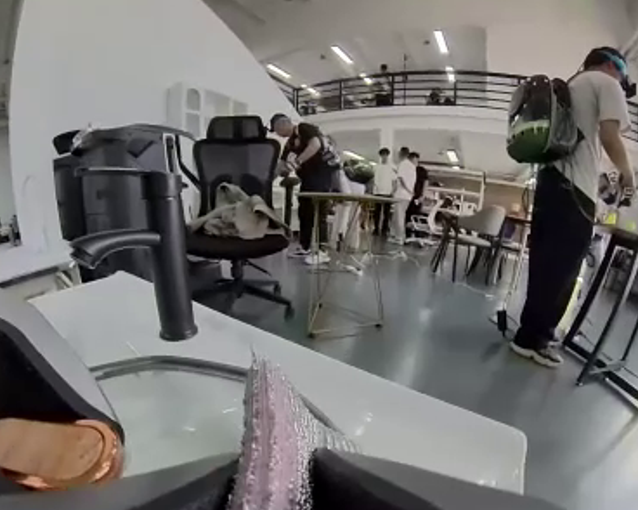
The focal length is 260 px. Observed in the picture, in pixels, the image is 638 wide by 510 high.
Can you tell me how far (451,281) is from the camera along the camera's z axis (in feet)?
7.801

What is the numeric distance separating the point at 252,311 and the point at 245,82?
10.248 feet

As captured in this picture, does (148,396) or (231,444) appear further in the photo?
(148,396)

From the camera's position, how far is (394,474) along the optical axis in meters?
0.059

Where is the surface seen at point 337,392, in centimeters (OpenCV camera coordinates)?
(1.6, 10.9, 18.9)

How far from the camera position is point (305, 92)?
5.452 meters

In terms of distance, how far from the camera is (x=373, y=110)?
5216 mm

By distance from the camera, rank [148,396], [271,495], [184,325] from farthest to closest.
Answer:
[184,325], [148,396], [271,495]

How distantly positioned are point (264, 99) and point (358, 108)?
8.428ft

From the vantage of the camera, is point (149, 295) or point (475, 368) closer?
point (149, 295)

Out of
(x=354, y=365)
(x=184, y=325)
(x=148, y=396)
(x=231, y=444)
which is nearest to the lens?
(x=231, y=444)

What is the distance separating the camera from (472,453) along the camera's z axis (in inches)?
5.11

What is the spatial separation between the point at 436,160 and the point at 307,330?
5158 millimetres

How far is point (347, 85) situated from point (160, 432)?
6.309 metres

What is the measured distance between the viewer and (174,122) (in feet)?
8.075

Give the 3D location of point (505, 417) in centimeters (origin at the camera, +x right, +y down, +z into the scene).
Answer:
(71.0, 55.1, 74.0)

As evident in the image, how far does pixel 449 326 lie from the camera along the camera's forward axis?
4.758 feet

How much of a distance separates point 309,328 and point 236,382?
1.102m

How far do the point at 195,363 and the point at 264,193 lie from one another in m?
1.448

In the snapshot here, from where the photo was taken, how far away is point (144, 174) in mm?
221

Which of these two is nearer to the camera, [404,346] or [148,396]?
[148,396]

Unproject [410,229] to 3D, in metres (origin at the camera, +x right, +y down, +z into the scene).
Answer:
(1.586, -0.468, 4.580)

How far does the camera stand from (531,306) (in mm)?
1162
